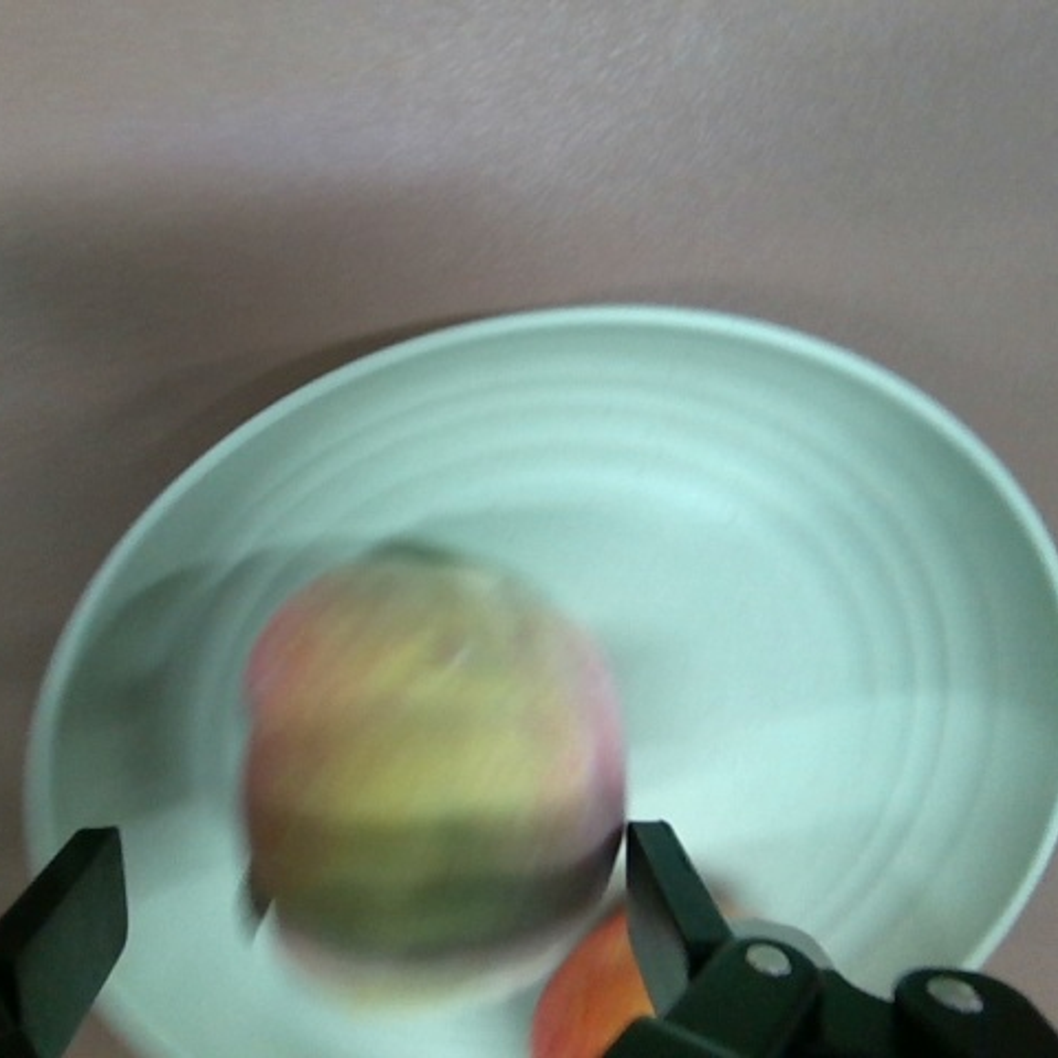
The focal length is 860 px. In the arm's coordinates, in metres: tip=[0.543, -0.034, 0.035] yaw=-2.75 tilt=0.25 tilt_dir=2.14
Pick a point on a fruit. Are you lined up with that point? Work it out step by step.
Fruit: pixel (435, 772)
Spot straight below the gripper: (376, 842)
Error right in the picture ≈ 0.010 m
Error up in the picture ≈ 0.028 m
Picture right, in the arm's axes = (cos(yaw), sin(yaw)) = (cos(-2.75), sin(-2.75)) = (-0.924, -0.382)
Picture up, in the arm's axes = (-sin(yaw), cos(yaw)) = (0.382, -0.924)
Move = error right * picture right + error up * picture up = 0.010 * (-0.924, -0.382) + 0.028 * (0.382, -0.924) = (0.001, -0.030) m
Target = tip + move = (0.543, -0.034) + (0.001, -0.030) = (0.544, -0.064) m
Distance to move = sqrt(0.001^2 + (-0.030)^2) = 0.030 m
Lined up (within 0.02 m)? 0.030 >= 0.02, so no
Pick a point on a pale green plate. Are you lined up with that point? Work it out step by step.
Pale green plate: pixel (821, 589)
Spot straight below the gripper: (376, 842)
Error right in the picture ≈ 0.101 m
Error up in the picture ≈ 0.033 m
Picture right, in the arm's axes = (cos(yaw), sin(yaw)) = (cos(-2.75), sin(-2.75)) = (-0.924, -0.382)
Picture up, in the arm's axes = (-sin(yaw), cos(yaw)) = (0.382, -0.924)
Move = error right * picture right + error up * picture up = 0.101 * (-0.924, -0.382) + 0.033 * (0.382, -0.924) = (-0.081, -0.069) m
Target = tip + move = (0.543, -0.034) + (-0.081, -0.069) = (0.462, -0.103) m
Distance to move = sqrt((-0.081)^2 + (-0.069)^2) = 0.106 m
Lined up (within 0.02 m)? 0.106 >= 0.02, so no
